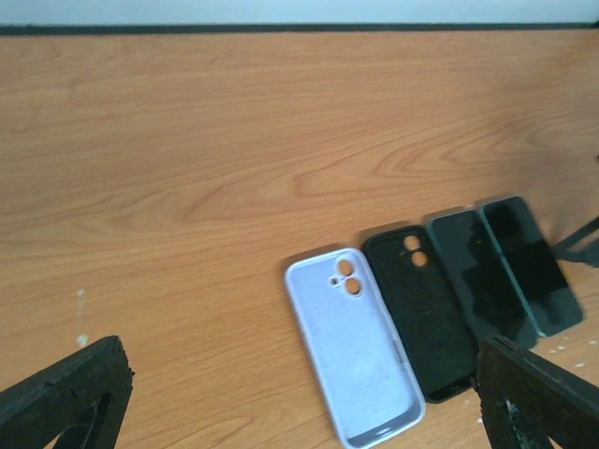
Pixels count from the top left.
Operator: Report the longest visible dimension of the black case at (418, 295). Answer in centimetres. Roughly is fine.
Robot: 15 cm
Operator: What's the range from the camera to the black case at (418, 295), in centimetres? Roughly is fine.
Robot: 34 cm
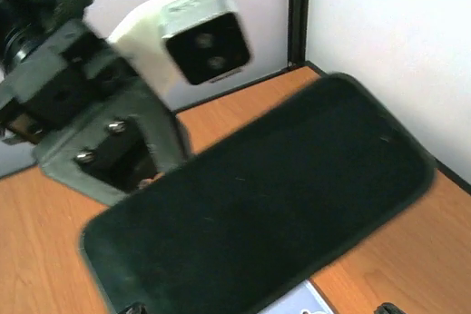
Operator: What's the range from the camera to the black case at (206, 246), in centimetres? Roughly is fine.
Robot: 15 cm
